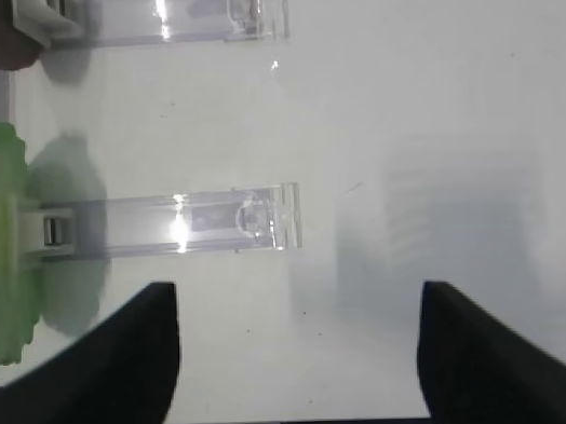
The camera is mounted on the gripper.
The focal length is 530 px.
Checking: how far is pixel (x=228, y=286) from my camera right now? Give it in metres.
0.308
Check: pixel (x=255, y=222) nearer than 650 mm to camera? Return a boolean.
true
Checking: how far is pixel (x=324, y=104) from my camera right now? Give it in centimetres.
30.8
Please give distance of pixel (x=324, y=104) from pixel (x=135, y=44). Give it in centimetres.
11.8
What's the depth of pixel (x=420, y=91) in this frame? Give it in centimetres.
30.5
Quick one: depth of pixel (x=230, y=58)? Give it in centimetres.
31.3
